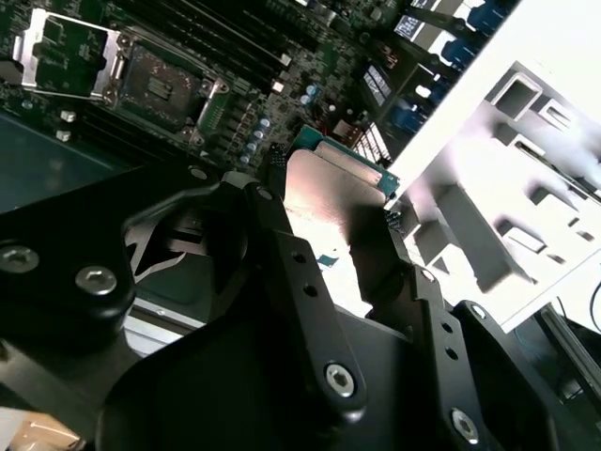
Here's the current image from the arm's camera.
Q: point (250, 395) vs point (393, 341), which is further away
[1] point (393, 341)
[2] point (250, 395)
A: [1]
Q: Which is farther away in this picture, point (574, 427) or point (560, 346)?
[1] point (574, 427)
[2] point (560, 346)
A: [2]
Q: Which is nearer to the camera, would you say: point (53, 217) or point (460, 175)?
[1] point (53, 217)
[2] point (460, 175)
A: [1]
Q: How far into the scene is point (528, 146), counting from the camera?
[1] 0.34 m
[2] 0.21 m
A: [1]
